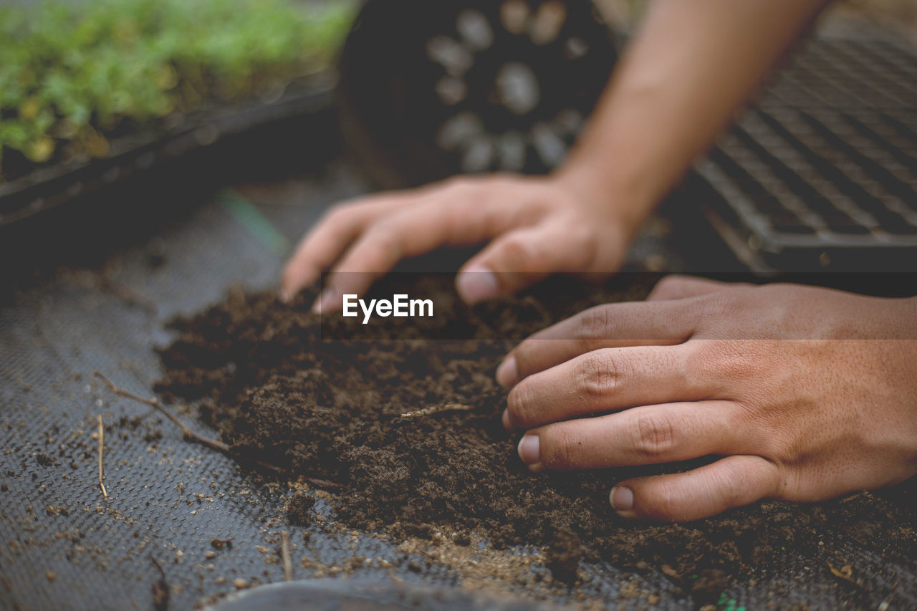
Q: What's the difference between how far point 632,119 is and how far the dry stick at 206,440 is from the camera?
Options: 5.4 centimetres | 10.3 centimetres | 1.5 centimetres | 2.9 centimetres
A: 10.3 centimetres
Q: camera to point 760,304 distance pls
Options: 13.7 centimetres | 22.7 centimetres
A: 22.7 centimetres
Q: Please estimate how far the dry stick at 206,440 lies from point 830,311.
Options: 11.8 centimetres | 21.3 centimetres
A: 21.3 centimetres
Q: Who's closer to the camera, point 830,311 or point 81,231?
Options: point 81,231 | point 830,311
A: point 830,311
